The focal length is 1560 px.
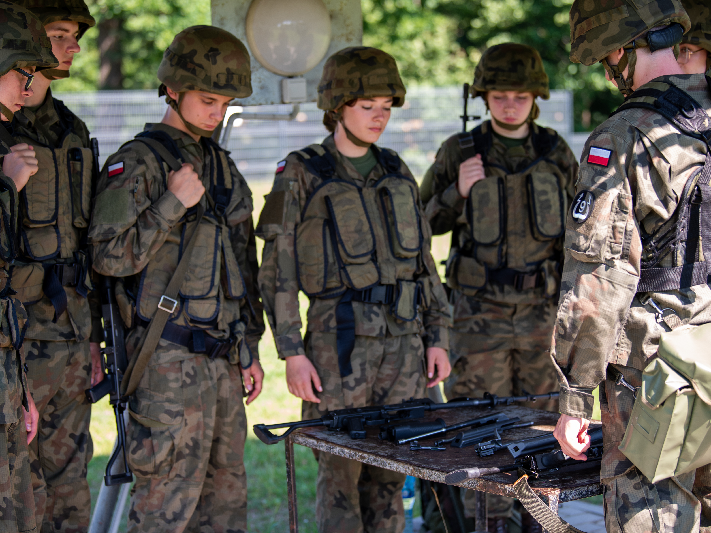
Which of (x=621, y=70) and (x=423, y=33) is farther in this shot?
(x=423, y=33)

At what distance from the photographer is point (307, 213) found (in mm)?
7392

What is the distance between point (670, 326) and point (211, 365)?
2.79 meters

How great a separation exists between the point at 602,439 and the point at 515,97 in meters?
3.54

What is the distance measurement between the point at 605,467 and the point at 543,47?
37839 mm

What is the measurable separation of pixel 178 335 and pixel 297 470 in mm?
4891

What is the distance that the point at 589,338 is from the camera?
15.4 ft

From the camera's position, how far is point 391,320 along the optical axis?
7.36 meters

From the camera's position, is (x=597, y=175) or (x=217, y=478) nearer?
(x=597, y=175)

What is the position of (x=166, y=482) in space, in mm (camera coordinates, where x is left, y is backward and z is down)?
(811, -6705, 926)

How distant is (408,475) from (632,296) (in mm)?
2756

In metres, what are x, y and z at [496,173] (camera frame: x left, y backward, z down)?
(-0.78, -8.63, -0.51)

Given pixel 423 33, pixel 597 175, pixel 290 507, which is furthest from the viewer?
pixel 423 33

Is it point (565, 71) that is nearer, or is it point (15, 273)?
point (15, 273)

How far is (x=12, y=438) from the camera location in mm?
5301

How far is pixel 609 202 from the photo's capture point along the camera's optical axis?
4709mm

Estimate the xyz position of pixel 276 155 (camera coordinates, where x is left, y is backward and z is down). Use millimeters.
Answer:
(1771, -35076, -2482)

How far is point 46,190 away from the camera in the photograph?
6.69 metres

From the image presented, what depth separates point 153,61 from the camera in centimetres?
4498

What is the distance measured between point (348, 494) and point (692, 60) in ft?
8.45

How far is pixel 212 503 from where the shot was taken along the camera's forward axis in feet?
23.9

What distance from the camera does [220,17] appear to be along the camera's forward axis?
345 inches

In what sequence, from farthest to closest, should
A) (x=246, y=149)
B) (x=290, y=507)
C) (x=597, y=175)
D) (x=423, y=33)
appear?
1. (x=423, y=33)
2. (x=246, y=149)
3. (x=290, y=507)
4. (x=597, y=175)
